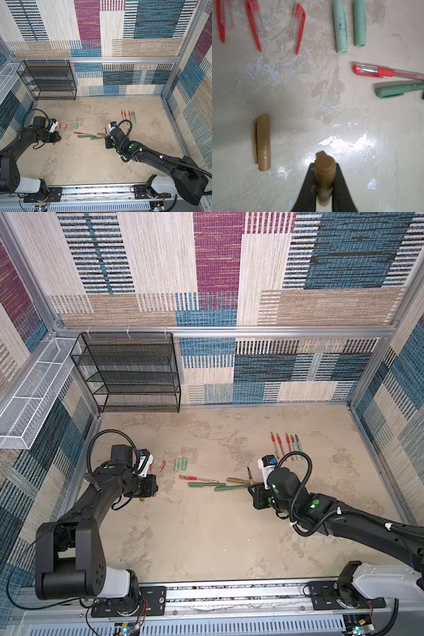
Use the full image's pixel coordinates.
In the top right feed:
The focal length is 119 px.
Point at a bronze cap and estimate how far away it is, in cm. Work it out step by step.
Pixel: (325, 178)
Opposite edges: (314, 178), (334, 180)
Apparent span = sqrt((334 - 314)^2 + (180 - 178)^2) = 20 px
Actual span ≈ 1.1 cm
Depth = focal length * actual span / apparent span = 119 * 1.1 / 20 = 6.5 cm
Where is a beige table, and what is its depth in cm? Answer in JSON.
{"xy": [401, 147], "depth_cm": 20.2}
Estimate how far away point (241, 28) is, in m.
0.127
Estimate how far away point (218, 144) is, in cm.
12.8
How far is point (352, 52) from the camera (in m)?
0.165
